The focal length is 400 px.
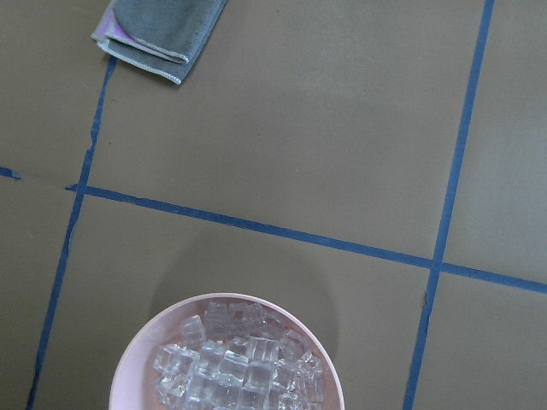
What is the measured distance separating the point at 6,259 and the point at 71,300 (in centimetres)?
9.1

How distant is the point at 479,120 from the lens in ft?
1.409

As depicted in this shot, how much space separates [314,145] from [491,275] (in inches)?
9.21

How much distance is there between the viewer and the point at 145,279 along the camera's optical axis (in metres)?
0.442

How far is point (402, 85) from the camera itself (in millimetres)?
437

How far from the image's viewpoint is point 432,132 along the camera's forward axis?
43.2cm

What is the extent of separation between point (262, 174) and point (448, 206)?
20.4 centimetres

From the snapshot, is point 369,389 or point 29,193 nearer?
point 369,389

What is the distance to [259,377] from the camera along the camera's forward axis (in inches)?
14.56

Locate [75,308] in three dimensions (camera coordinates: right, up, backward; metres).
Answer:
(-0.224, -0.119, -0.445)

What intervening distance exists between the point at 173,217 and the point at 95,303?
13.1 centimetres

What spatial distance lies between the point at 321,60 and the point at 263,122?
0.096 m

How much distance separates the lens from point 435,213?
427mm

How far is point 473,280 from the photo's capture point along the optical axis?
420mm

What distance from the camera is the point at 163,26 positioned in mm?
444

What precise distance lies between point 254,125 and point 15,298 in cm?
33.6

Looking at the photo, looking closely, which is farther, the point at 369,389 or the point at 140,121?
the point at 140,121

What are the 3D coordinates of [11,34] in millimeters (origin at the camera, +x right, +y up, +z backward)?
(-314, 202, -468)

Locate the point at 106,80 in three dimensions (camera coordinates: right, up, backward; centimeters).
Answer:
(-19.5, 14.3, -45.8)

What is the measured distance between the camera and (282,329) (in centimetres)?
39.1
